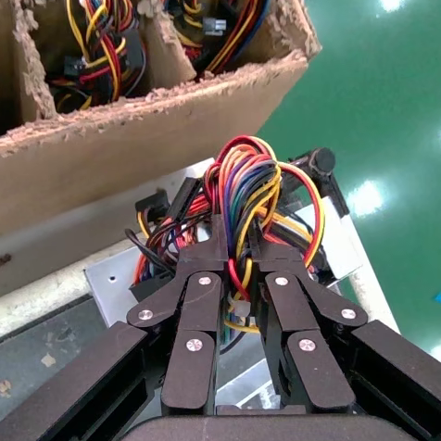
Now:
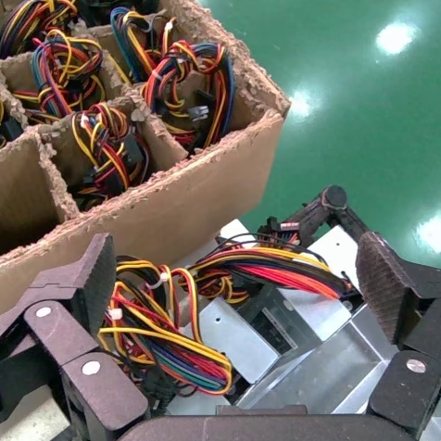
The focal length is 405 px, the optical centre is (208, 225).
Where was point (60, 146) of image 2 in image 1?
[42, 18]
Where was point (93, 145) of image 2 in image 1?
[89, 33]
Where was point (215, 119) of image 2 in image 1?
[230, 41]
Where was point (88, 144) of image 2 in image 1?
[83, 30]
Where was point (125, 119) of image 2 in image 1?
[131, 8]
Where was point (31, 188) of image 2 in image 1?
out of view
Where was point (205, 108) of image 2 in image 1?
[222, 23]
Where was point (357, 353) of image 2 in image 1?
hidden
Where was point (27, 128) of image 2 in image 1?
out of view
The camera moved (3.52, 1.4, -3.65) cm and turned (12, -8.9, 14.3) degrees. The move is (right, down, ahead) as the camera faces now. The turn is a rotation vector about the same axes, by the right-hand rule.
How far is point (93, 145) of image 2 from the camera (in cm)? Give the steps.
Same point in image 1: (89, 33)
Lens distortion: small
Corrected for the turn = (89, 33) rotated by (-12, 8.9, -14.3) degrees = (131, 157)
Disparity in x = 131 - 93 = 38 px
Pixels from centre = 131 - 208 = -77 px
Depth = (focal length * move right - pixels from centre * move ahead) / disparity = (405 * 3.52 - (-77) * (-3.65)) / 38 = (1425.6 - 281.05) / 38 = 1144.55 / 38 = 30.1 cm
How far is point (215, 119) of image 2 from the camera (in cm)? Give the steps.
Same point in image 1: (230, 41)
Lens distortion: small
Corrected for the turn = (230, 41) rotated by (-12, 8.9, -14.3) degrees = (256, 126)
Disparity in x = 256 - 215 = 41 px
Pixels from centre = 256 - 208 = 48 px
Depth = (focal length * move right - pixels from centre * move ahead) / disparity = (405 * 3.52 - 48 * (-3.65)) / 41 = (1425.6 - (-175.2)) / 41 = 1600.8 / 41 = 39.0 cm
